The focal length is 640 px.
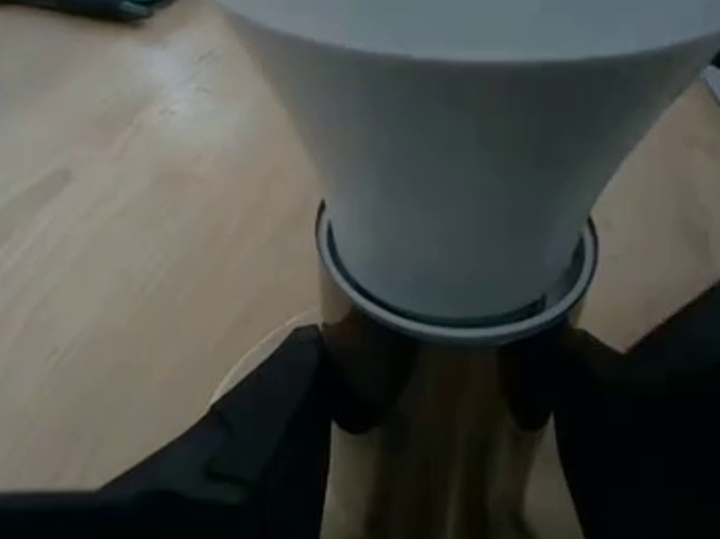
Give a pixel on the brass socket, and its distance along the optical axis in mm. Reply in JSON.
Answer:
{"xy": [441, 442], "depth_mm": 95}

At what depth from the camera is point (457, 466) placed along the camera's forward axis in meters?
0.100

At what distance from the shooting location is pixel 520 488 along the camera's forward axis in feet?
0.382

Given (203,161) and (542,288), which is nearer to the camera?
(542,288)

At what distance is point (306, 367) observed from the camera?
0.088 metres

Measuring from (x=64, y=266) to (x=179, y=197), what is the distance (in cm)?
4.4

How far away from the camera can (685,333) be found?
0.073 m

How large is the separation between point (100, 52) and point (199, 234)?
5.87 inches

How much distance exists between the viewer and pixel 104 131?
25.3 centimetres

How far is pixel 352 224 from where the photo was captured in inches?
2.93

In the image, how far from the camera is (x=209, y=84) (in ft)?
0.923

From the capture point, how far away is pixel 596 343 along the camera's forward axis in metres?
0.098

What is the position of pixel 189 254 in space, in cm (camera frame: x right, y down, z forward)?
(-5.2, -0.5, 20.1)

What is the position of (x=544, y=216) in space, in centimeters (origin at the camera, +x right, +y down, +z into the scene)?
(2.0, -0.6, 6.7)

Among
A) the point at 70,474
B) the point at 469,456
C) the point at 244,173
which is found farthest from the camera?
the point at 244,173

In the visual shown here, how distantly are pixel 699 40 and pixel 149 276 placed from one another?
17.2 cm

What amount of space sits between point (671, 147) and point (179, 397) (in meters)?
0.205

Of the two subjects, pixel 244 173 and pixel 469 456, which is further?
pixel 244 173
